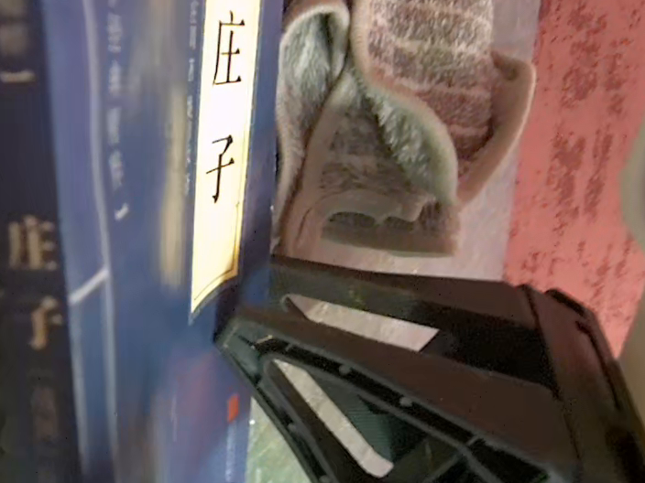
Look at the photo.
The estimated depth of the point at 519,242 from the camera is 27.4 inches.
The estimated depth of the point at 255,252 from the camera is 7.2 inches.
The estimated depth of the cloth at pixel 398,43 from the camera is 8.3 inches.
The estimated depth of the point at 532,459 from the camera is 6.2 inches.
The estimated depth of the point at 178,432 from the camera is 5.3 inches.
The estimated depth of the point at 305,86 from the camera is 8.0 inches.
